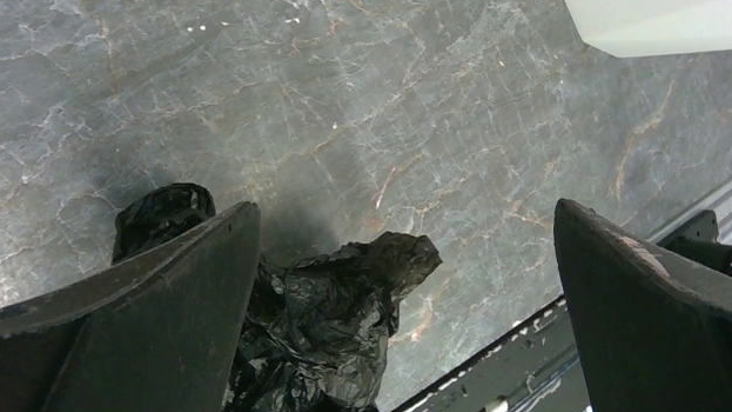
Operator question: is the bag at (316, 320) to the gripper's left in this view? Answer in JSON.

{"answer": true}

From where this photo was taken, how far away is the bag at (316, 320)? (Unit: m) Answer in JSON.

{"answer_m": 0.23}

